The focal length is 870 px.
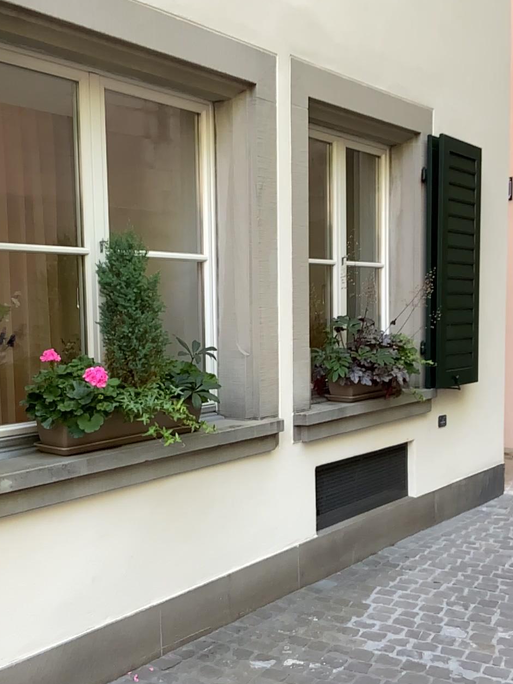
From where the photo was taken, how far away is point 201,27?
3668mm

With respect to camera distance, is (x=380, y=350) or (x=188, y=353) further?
(x=380, y=350)

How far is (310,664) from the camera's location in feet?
11.1

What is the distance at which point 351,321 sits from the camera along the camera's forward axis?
4999 millimetres

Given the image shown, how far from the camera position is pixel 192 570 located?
12.1 feet

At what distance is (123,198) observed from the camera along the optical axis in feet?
14.1

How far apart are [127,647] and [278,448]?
1.24 m

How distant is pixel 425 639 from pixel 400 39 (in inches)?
129

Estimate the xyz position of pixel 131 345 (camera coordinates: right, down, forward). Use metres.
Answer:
(-0.49, 0.02, 3.43)

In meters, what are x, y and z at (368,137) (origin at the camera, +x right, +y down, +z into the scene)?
(0.64, -1.17, 5.05)

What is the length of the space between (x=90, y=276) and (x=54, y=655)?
4.71ft

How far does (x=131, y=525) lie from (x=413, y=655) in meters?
1.27

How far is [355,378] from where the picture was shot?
472 cm

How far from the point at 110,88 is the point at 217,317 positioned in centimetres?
110

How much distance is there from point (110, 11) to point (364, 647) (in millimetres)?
2678

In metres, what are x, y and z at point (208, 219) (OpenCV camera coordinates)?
(-0.22, -0.56, 4.03)

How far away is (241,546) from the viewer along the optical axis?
3.96m

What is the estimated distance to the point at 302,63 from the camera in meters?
4.29

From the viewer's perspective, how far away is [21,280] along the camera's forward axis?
14.3ft
